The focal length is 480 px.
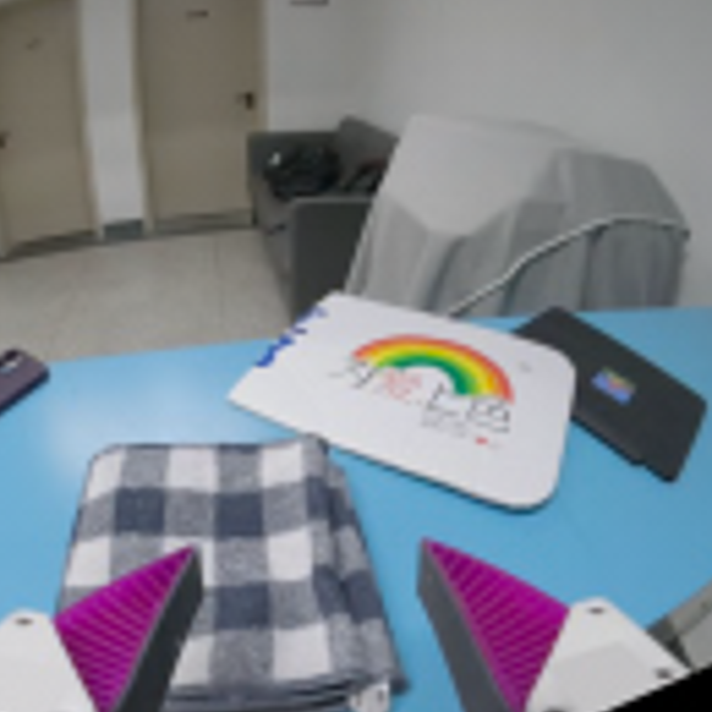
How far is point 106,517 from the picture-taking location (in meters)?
0.250

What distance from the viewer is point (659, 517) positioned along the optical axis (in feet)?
1.093

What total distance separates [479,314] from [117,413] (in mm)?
634

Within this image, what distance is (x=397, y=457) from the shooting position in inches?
14.39

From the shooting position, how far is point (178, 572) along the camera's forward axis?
0.126 metres

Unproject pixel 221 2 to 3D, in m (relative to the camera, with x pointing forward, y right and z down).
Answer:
(2.721, -0.891, -2.635)

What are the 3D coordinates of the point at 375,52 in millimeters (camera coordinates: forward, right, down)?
(2707, 187, -2003)

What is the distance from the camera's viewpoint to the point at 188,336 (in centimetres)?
216.8

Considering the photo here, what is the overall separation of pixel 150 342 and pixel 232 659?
2.124m

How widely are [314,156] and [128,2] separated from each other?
1.900m

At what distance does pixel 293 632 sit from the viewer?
0.214m

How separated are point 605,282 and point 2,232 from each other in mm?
4029

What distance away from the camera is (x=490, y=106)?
1.766 m

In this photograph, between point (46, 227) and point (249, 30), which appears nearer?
point (249, 30)

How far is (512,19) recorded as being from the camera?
1450mm

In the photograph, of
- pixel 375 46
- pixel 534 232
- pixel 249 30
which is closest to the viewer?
pixel 534 232

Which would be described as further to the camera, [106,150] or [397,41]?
[106,150]

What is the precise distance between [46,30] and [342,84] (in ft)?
7.760

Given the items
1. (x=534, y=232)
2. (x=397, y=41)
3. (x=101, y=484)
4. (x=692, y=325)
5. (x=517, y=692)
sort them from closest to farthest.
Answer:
(x=517, y=692) → (x=101, y=484) → (x=692, y=325) → (x=534, y=232) → (x=397, y=41)

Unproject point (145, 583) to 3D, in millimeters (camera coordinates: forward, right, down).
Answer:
(116, -58, 65)

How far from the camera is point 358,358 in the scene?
0.476m

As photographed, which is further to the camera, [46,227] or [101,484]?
[46,227]

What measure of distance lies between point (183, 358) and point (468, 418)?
11.33 inches
